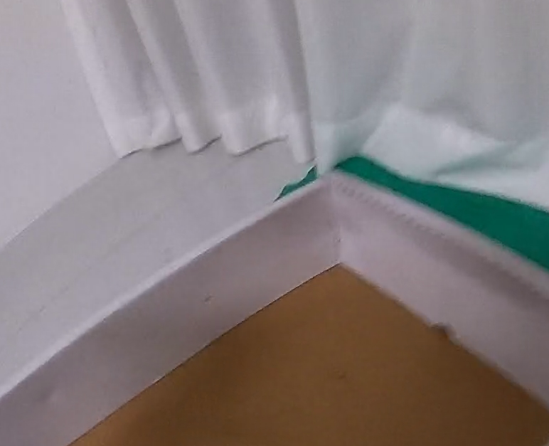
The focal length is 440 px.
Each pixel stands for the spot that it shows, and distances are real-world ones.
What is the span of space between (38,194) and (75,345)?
736 millimetres

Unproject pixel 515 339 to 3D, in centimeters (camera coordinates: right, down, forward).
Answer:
(17.9, 7.7, 27.8)

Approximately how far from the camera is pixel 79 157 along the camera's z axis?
0.967 meters

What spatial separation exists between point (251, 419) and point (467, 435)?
169 millimetres

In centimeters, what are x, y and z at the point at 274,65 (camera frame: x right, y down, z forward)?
(-0.1, -24.7, 64.2)

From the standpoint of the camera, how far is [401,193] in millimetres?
549

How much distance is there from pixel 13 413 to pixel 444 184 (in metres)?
0.549

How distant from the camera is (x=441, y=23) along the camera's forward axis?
0.448m

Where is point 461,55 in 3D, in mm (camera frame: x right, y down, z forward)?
(209, -208, 448)

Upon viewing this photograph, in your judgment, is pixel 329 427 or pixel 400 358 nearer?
pixel 329 427

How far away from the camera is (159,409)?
1.127ft

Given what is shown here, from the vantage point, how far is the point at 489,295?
289 mm

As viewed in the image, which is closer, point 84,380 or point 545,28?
point 84,380

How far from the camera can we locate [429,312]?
35.8 cm

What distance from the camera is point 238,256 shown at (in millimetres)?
380

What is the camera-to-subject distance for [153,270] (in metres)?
0.577

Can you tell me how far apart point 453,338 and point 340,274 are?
0.452 ft

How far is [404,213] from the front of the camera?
341 mm

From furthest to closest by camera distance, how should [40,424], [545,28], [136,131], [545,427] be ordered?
[136,131] > [545,28] > [40,424] > [545,427]

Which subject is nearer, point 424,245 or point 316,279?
point 424,245

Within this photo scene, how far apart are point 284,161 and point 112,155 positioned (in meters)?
0.505

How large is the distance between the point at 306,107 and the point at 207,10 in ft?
0.819

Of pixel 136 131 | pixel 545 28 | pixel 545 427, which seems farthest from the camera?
pixel 136 131
